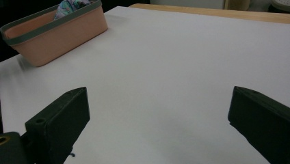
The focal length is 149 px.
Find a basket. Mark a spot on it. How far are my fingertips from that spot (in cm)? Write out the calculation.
Where the fingertips would meet: at (156, 90), depth ≈ 11.2 cm
Basket: at (58, 33), depth ≈ 38.2 cm
Forward = object depth - fingertip depth = 38.2 - 11.2 = 27.0 cm
Right of the fingertips ≈ -23.2 cm
Down from the fingertips ≈ -13.1 cm
Total distance = √(forward² + right² + down²) = √(27.0² + (-23.2)² + (-13.1)²) = 37.9 cm
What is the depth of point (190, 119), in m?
0.19
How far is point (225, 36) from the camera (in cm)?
30.4
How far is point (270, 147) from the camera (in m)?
0.06
